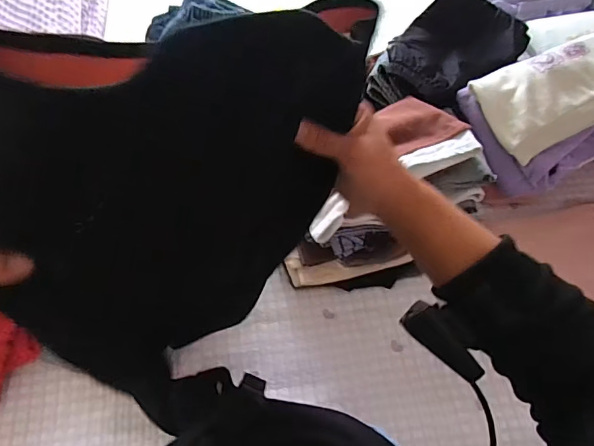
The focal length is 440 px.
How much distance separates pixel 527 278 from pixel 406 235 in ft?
0.303

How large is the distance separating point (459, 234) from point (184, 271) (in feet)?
1.001

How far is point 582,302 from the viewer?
332 mm

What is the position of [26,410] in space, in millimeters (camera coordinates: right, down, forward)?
(-496, 341, 806)

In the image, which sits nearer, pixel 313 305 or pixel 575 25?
pixel 313 305

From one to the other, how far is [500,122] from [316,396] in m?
0.666

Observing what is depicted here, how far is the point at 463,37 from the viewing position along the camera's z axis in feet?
3.551

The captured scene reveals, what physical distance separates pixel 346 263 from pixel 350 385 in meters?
0.232

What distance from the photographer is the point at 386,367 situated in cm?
88.2

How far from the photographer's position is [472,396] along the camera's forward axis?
2.856 feet

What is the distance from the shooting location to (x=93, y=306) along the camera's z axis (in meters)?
0.428

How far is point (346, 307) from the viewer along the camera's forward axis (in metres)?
0.928

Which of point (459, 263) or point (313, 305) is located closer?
point (459, 263)

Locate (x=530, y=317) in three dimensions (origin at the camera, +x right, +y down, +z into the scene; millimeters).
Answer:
(174, 70, 336)

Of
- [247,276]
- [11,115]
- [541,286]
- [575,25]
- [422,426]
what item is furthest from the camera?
[575,25]

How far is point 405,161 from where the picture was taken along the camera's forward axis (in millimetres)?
841

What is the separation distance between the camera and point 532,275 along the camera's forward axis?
0.336 metres

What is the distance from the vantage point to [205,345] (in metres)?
0.853

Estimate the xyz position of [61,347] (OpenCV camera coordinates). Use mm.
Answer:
(-218, 114, 403)

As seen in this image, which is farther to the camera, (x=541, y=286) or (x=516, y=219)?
(x=516, y=219)

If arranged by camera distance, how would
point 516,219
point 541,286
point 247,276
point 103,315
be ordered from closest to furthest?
point 541,286 < point 103,315 < point 247,276 < point 516,219

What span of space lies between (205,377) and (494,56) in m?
0.989

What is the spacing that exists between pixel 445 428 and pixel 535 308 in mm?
604
